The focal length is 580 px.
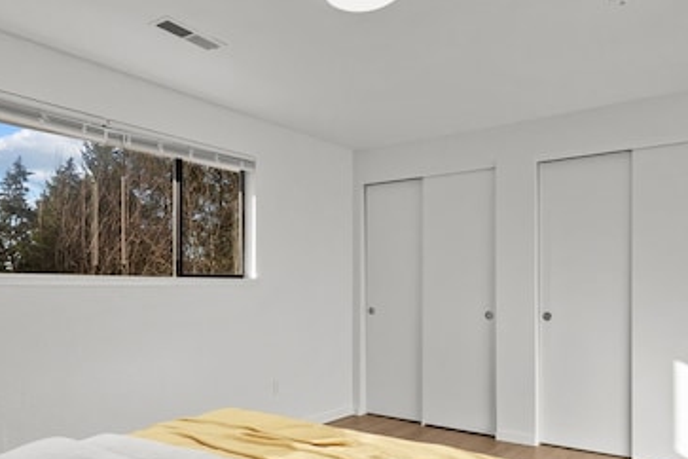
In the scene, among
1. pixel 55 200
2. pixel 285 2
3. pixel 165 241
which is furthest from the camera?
pixel 165 241

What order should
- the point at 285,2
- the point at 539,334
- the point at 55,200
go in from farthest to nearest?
1. the point at 539,334
2. the point at 55,200
3. the point at 285,2

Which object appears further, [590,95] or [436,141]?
[436,141]

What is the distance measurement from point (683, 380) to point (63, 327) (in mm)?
3899

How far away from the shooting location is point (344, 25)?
2957 mm

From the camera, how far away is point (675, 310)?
160 inches

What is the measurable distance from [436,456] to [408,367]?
325 cm

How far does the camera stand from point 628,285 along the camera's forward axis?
426cm

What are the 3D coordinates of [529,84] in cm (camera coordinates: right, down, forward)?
(115, -90, 389)

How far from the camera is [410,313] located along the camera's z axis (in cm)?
523

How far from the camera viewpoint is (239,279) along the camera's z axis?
13.8 ft

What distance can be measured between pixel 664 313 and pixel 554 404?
100 centimetres

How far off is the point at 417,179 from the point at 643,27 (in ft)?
7.69

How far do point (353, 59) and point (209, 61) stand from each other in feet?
2.67

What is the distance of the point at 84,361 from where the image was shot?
3.12 meters

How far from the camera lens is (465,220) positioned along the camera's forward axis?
4964 millimetres

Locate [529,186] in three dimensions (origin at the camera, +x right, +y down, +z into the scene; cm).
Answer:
(139, -31, 462)

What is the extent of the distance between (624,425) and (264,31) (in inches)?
140

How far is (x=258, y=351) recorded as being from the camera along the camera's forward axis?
14.2 ft

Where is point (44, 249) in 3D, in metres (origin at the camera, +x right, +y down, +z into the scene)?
(-1.67, 0.11, 3.11)

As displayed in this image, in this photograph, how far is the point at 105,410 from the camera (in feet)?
10.5

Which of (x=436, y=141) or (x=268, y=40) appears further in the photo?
(x=436, y=141)

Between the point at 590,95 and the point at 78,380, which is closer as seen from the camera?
the point at 78,380
